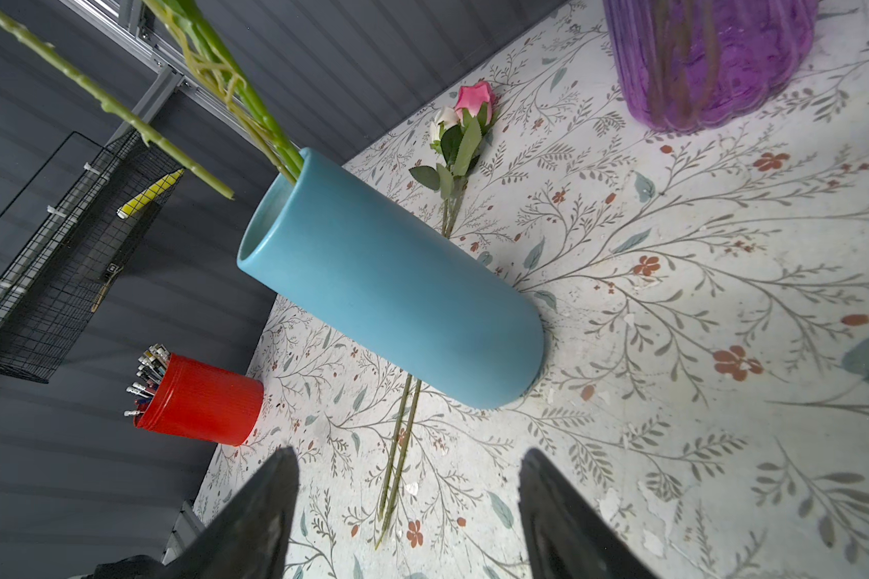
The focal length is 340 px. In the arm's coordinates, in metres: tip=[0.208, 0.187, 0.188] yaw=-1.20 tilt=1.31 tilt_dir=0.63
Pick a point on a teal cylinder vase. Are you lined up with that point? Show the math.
Teal cylinder vase: pixel (335, 246)
Going straight down, the gripper lands at: (627, 534)
Offset right in the picture: about -0.032 m
Offset up in the picture: about 0.094 m
Picture right, in the arm's axes = (cos(yaw), sin(yaw)) = (cos(-1.20), sin(-1.20)) = (0.362, -0.932)
Picture up, in the arm's axes = (-sin(yaw), cos(yaw)) = (0.932, 0.362)
Move = offset right * picture right + offset up * picture up = -0.032 * (0.362, -0.932) + 0.094 * (0.932, 0.362) = (0.076, 0.064) m
New position = tip + move = (0.208, 0.187) + (0.076, 0.064) = (0.284, 0.251) m
Length of the move = sqrt(0.076^2 + 0.064^2) = 0.099 m
Lined up (within 0.02 m)? 0.099 >= 0.02, so no
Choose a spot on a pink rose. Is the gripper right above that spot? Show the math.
Pink rose: pixel (475, 96)
Going straight down, the gripper lands at: (627, 534)
Offset right in the picture: about 0.010 m, after correcting for the viewing angle (in raw pixels, the point is left of the landing spot)
Offset up in the picture: about 0.429 m
Picture right, in the arm's axes = (cos(yaw), sin(yaw)) = (cos(-1.20), sin(-1.20)) = (0.362, -0.932)
Picture up, in the arm's axes = (-sin(yaw), cos(yaw)) = (0.932, 0.362)
Move = offset right * picture right + offset up * picture up = 0.010 * (0.362, -0.932) + 0.429 * (0.932, 0.362) = (0.403, 0.146) m
New position = tip + move = (0.208, 0.187) + (0.403, 0.146) = (0.611, 0.333) m
Length of the move = sqrt(0.403^2 + 0.146^2) = 0.429 m
Lined up (within 0.02 m)? 0.429 >= 0.02, so no
